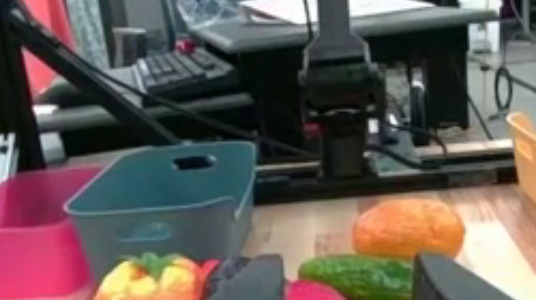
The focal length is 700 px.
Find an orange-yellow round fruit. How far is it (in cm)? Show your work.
Position in the image: (406, 228)
Edge pixels: (354, 229), (464, 229)
Span in pixels = 464 - 354 = 110 px
Real span ≈ 8.6 cm
Distance = focal length · real span / span in pixels = 700 · 8.6 / 110 = 54.7 cm
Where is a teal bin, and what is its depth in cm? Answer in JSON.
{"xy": [185, 215], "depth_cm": 55.1}
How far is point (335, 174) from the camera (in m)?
0.779
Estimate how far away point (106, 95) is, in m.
0.768
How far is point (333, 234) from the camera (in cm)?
67.2
